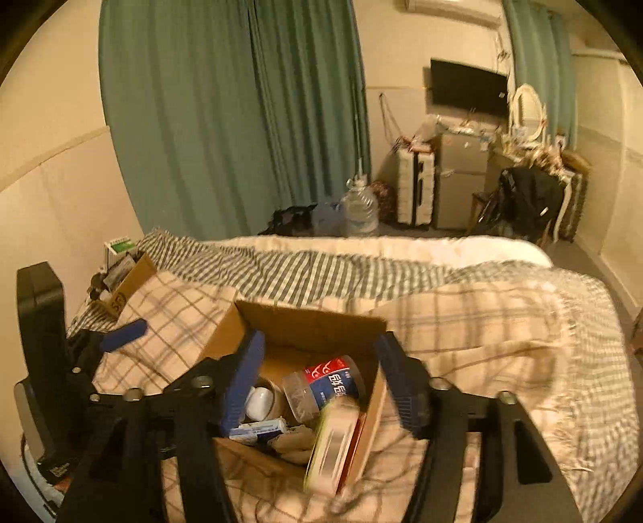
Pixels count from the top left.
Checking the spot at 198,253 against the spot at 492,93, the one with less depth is the spot at 198,253.
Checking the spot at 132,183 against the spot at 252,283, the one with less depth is the spot at 252,283.
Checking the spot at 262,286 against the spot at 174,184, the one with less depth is the spot at 262,286.
